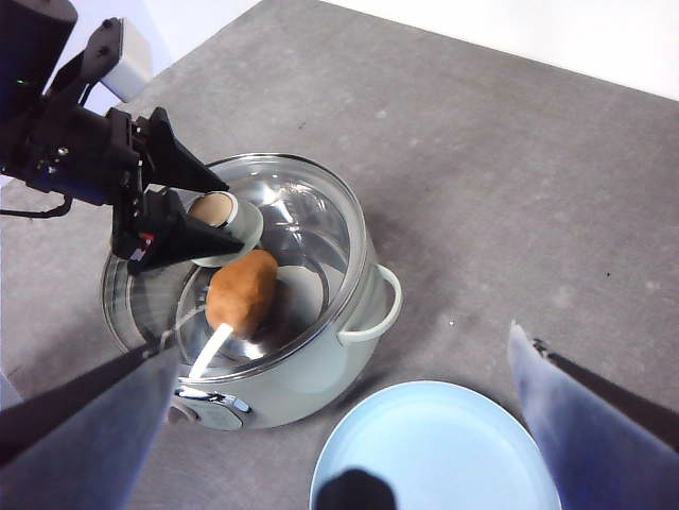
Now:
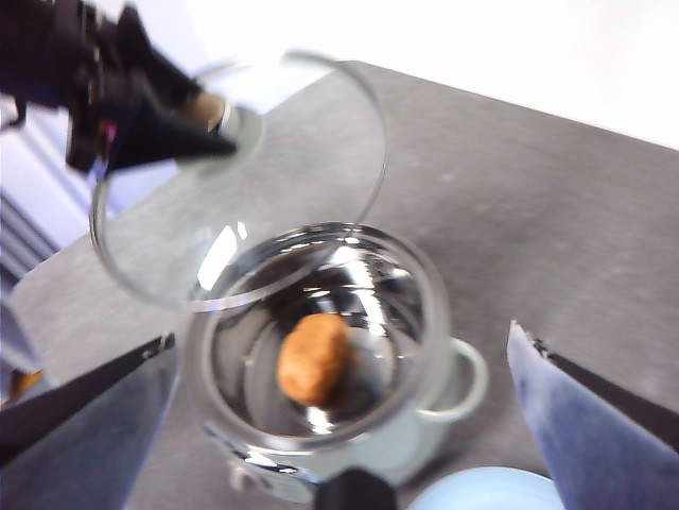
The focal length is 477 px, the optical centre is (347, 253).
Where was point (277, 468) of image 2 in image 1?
[205, 397]
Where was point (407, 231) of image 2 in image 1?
[342, 168]
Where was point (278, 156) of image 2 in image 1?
[209, 96]
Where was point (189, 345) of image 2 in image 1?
[111, 286]
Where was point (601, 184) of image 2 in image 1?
[527, 115]
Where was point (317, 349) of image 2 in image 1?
[244, 284]
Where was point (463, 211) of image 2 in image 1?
[396, 147]
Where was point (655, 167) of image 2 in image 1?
[579, 96]
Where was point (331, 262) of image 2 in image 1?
[259, 199]
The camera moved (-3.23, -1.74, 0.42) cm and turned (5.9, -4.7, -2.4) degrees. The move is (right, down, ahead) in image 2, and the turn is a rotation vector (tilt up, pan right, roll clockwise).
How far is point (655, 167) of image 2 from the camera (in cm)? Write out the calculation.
In image 1: (579, 96)
Lens distortion: small
Corrected for the turn = (579, 96) rotated by (-5.9, 4.7, 2.4) degrees = (628, 154)
Disparity in x = 628 - 655 = -27 px
Pixels from centre = 628 - 347 = 281 px
Depth = (focal length * move right - pixels from centre * move ahead) / disparity = (477 * (-3.23) - 281 * 0.42) / (-27) = (-1540.71 - 118.02) / (-27) = -1658.73 / (-27) = 61.4 cm
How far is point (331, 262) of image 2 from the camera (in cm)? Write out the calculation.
In image 1: (259, 199)
Lens distortion: small
Corrected for the turn = (259, 199) rotated by (-5.9, 4.7, 2.4) degrees = (301, 246)
Disparity in x = 301 - 331 = -30 px
Pixels from centre = 301 - 347 = -46 px
Depth = (focal length * move right - pixels from centre * move ahead) / disparity = (477 * (-3.23) - (-46) * 0.42) / (-30) = (-1540.71 - (-19.32)) / (-30) = -1521.39 / (-30) = 50.7 cm
